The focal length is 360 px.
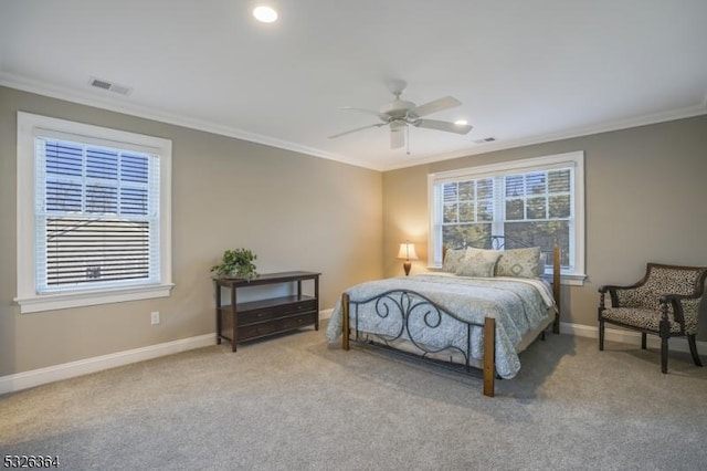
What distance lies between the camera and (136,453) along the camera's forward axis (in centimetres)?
210

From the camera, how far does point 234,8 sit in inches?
82.8

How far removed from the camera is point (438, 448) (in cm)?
214

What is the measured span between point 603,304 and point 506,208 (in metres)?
1.79

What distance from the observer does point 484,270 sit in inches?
178

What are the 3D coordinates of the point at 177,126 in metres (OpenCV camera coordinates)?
(-1.94, -1.20, 3.96)

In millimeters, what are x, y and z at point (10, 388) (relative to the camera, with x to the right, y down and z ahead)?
(-2815, 1256, 2951)

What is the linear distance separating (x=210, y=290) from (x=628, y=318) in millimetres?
4464

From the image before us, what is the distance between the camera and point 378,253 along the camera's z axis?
6512mm

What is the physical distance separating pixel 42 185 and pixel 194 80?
5.36 ft

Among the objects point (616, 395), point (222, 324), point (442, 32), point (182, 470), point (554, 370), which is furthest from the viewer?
point (222, 324)

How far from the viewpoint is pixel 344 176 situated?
5848 millimetres

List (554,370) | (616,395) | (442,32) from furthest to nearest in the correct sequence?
(554,370) → (616,395) → (442,32)

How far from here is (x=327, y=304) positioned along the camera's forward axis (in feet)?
18.4

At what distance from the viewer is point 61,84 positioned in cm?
312

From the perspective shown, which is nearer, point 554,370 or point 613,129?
point 554,370

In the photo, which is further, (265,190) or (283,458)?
(265,190)

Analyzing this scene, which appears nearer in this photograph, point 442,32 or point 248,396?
point 442,32

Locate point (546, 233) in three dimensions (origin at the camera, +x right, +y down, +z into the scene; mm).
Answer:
(2603, -22, 4855)

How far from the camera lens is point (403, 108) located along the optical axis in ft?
9.59

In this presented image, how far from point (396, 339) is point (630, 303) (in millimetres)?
2709

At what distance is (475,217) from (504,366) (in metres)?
3.08

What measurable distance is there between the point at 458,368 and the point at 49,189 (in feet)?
13.1
